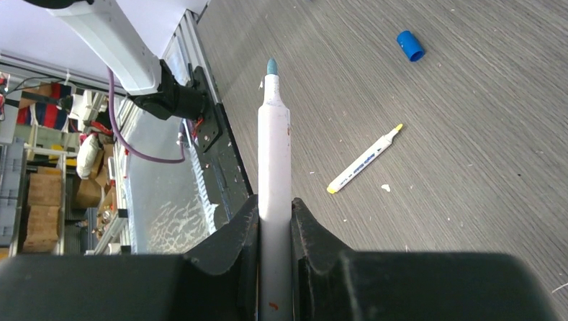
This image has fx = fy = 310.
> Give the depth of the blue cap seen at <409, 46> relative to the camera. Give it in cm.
31.5 centimeters
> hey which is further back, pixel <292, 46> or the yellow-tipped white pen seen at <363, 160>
pixel <292, 46>
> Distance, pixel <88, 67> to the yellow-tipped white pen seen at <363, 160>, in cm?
79.5 centimeters
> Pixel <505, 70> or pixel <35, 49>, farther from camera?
pixel <35, 49>
